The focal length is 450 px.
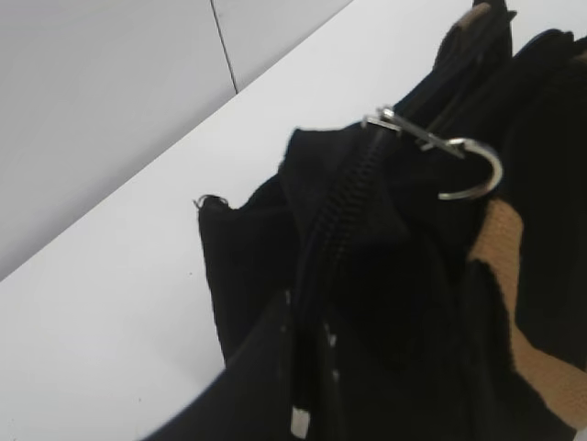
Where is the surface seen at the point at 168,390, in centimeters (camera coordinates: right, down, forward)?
(-8.2, 12.1, 29.9)

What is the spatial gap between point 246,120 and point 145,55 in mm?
127

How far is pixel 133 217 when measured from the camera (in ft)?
1.352

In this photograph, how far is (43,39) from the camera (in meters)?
0.337

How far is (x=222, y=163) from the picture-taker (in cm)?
45.4

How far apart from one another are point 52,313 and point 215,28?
30.9 cm

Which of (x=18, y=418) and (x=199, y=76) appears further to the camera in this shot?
(x=199, y=76)

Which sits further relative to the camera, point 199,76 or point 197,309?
point 199,76

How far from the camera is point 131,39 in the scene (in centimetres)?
39.6

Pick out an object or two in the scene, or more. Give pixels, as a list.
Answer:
- small metal ring (474,171)
- zipper (344,197)

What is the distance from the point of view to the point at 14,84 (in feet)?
1.093

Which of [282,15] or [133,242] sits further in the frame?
[282,15]

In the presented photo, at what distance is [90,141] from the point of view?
0.404 m

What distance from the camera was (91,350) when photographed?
326 mm

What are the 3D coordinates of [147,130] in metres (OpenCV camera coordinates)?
(-0.145, -0.075, 0.450)

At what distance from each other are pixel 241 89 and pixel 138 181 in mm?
178

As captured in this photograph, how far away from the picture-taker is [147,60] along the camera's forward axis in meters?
0.418

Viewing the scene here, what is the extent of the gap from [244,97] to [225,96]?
2.4cm
